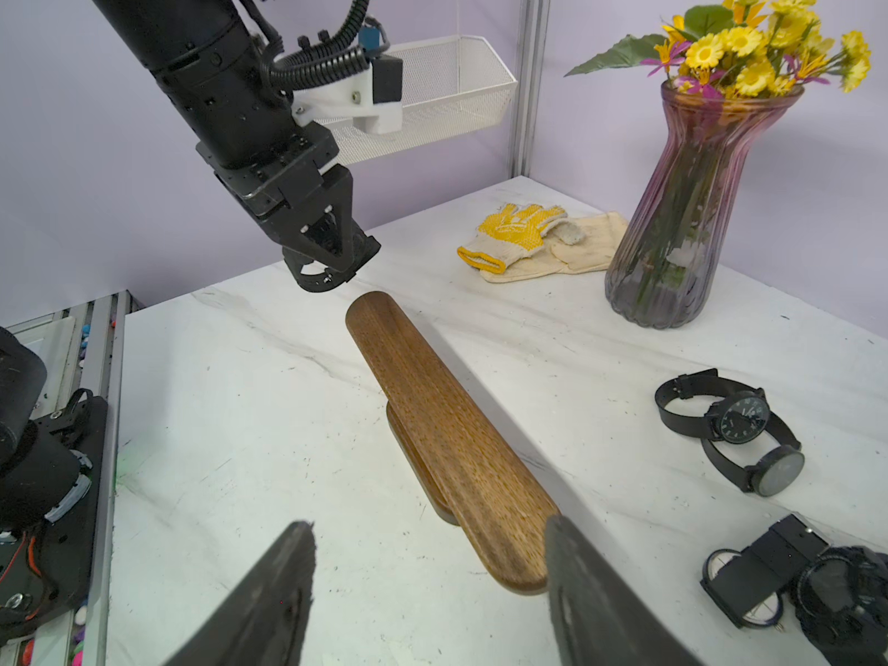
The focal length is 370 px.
the chunky black watch at x=740, y=417 depth along approach from fingertips: 17 cm.
TCP lateral offset to the chunky black watch at x=740, y=417: 24 cm right.
